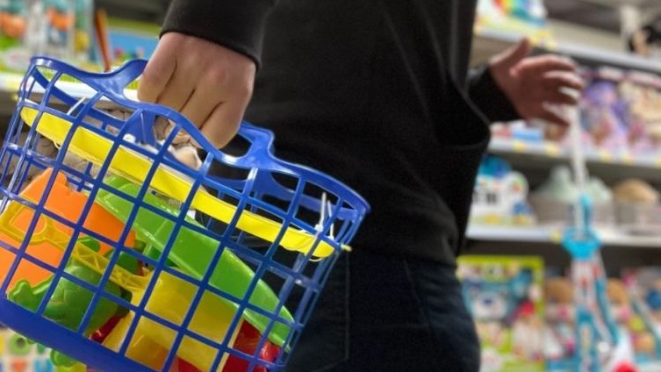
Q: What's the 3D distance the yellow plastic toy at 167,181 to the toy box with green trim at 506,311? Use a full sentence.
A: The distance from the yellow plastic toy at 167,181 to the toy box with green trim at 506,311 is 209 cm.
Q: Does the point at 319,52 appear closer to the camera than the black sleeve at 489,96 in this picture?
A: Yep.
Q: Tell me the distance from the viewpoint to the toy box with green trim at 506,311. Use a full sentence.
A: The toy box with green trim at 506,311 is at a depth of 282 cm.
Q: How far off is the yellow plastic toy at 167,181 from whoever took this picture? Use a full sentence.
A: From the viewpoint of this photo, the yellow plastic toy at 167,181 is 91 cm away.
